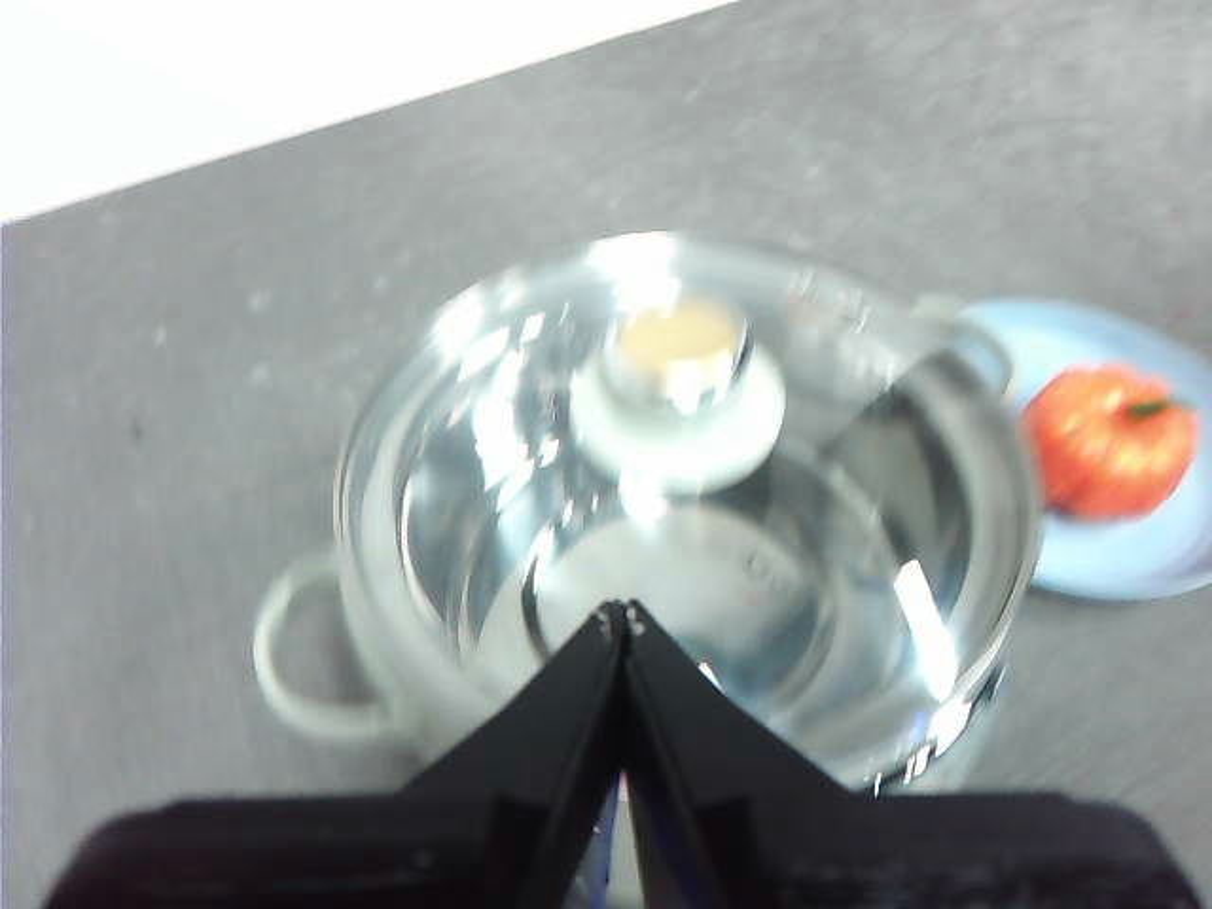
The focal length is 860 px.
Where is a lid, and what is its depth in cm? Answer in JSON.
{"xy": [716, 434], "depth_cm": 26.5}
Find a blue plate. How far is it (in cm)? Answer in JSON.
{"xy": [1146, 557], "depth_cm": 42.5}
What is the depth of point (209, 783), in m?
0.379
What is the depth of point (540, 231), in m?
0.629
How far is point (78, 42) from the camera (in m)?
0.613
